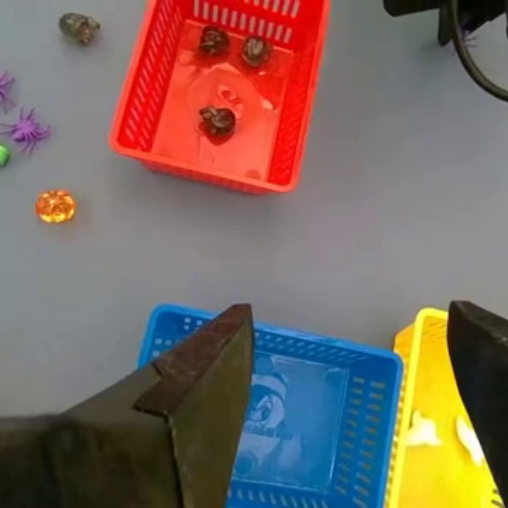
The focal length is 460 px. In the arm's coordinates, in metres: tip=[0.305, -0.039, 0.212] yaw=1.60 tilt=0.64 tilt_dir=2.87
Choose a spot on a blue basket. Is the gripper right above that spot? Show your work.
Blue basket: pixel (265, 380)
Where the gripper would land: (251, 353)
Gap right in the image ≈ 0.010 m
Gap up in the image ≈ -0.017 m
Image right, in the arm's axes = (cos(yaw), sin(yaw)) = (cos(1.60), sin(1.60)) = (-0.029, 1.000)
Image up, in the arm's axes = (-sin(yaw), cos(yaw)) = (-1.000, -0.029)
Move = gap right · image right + gap up · image up = 0.010 · (-0.029, 1.000) + (-0.017) · (-1.000, -0.029) = (0.017, 0.010) m
Goal = tip + move = (0.305, -0.039) + (0.017, 0.010) = (0.322, -0.029) m
Length of the move = √(0.017² + 0.010²) = 0.01972 m
Lined up (within 0.02 m)? 0.01972 < 0.02, so yes
